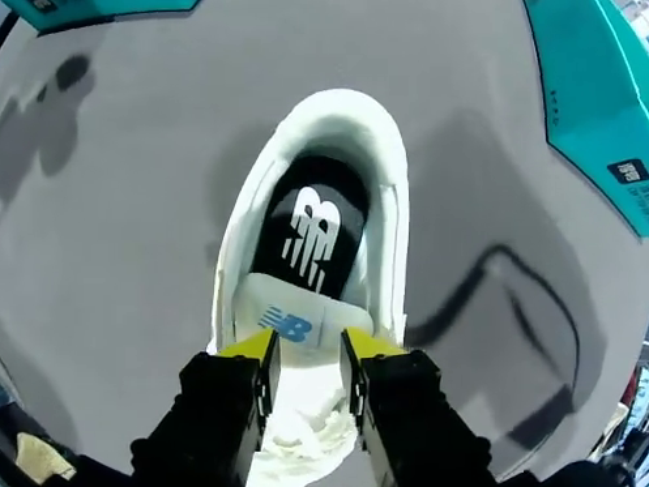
Prompt: Work out how far the spot at [203, 170] is from the spot at [506, 84].
[A] 315 mm
[B] 549 mm
Response: A

Prompt: distance between the spot at [109, 188] and the spot at [152, 361]?
[A] 88 mm
[B] 158 mm
[C] 49 mm
Response: B

Prompt: Tell me the distance between the camera and the spot at [203, 170].
[A] 67 mm
[B] 114 mm
[C] 195 mm
Response: C

Prompt: How far away does the spot at [152, 361] sit from the point where this was shot?
[A] 1603 mm
[B] 792 mm
[C] 193 mm
[D] 391 mm
Response: C

Prompt: From where this photo was taken, how far away is the spot at [461, 187]?
[A] 212 mm
[B] 464 mm
[C] 2228 mm
[D] 1017 mm
Response: A

Prompt: Could you estimate how far the spot at [506, 84] is from the camera?
[A] 215 mm
[B] 130 mm
Response: A

Prompt: Range to the spot at [109, 188]?
[A] 187 mm
[B] 313 mm
Response: A

Prompt: how far away is the spot at [251, 142] from the camera in this shot
[A] 62 mm
[B] 350 mm
[C] 197 mm
[D] 111 mm
Response: C

